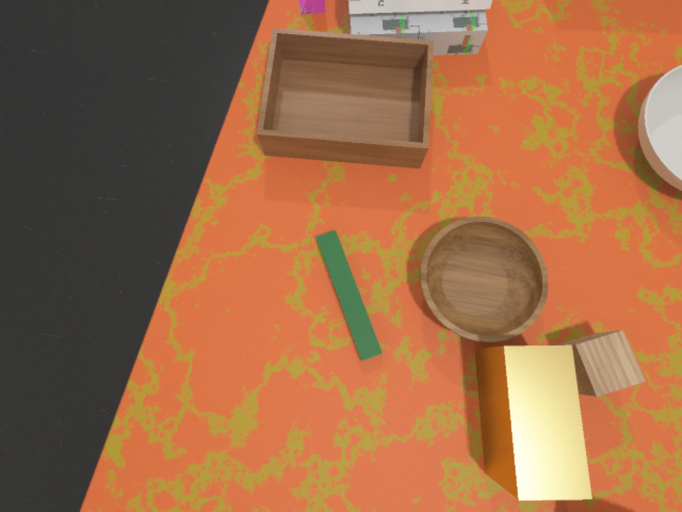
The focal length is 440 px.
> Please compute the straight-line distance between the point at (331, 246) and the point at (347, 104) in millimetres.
149 mm
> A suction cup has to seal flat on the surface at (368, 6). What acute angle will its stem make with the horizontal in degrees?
21°
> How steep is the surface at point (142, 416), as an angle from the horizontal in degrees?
0°
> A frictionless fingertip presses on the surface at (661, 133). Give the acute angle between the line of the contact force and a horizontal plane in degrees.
90°
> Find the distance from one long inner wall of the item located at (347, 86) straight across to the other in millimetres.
101 mm
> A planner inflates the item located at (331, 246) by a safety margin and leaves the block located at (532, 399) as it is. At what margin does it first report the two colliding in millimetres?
82 mm
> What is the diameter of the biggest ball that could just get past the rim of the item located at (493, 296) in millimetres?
97 mm
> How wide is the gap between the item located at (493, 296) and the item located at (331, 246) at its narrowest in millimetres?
51 mm
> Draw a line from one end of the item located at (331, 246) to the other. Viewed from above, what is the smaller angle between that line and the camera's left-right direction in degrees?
70°
